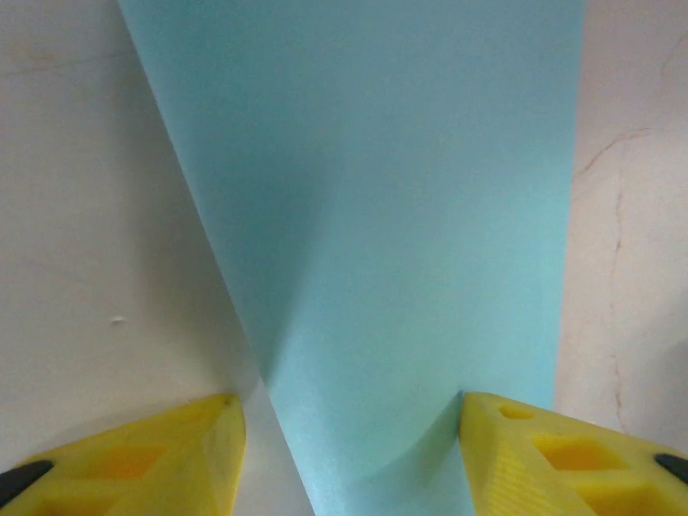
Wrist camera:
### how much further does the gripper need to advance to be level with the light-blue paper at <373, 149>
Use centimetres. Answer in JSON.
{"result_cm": 1.8}

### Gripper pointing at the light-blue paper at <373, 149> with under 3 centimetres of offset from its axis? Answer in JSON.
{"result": false}

